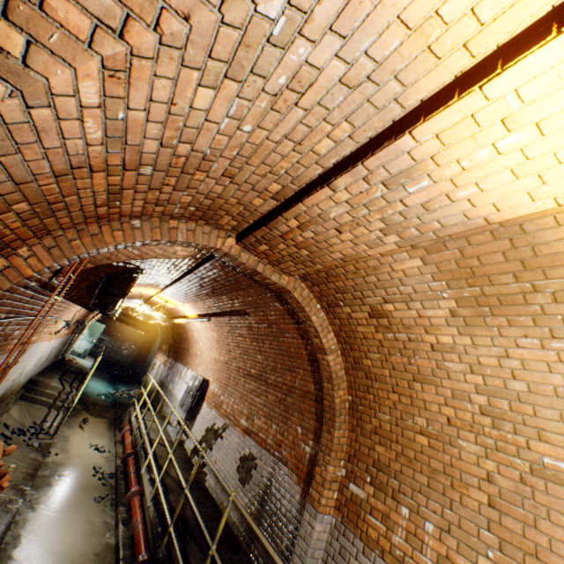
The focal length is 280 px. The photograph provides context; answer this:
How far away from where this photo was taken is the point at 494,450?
7.98ft

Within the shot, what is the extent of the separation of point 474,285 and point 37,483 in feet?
27.7

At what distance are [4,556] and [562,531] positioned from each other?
657cm

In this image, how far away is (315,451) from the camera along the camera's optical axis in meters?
4.26

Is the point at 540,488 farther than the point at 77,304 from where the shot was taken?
No

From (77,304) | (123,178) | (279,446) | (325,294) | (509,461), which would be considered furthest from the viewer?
(77,304)

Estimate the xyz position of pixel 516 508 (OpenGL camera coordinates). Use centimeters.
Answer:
(188, -182, -226)

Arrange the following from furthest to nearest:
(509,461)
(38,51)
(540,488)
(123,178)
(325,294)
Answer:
(325,294) → (509,461) → (540,488) → (123,178) → (38,51)

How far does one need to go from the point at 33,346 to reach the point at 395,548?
7861 mm

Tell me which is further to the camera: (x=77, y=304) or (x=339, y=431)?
(x=77, y=304)

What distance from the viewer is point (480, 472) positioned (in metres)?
2.51

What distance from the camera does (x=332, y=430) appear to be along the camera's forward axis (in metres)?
3.84

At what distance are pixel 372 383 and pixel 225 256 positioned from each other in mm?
2444

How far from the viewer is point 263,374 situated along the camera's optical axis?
6.18 m

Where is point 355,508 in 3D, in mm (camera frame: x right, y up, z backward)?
(884, -2725, -3387)

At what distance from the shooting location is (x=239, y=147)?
1787 mm

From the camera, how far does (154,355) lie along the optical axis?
19891 mm

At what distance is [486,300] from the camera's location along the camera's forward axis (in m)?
2.20

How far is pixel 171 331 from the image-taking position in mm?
15844

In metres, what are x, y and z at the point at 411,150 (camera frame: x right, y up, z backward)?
(0.67, 0.68, -1.46)

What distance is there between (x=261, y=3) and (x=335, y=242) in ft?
5.73

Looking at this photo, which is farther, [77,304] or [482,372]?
[77,304]

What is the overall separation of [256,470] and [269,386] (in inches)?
58.1
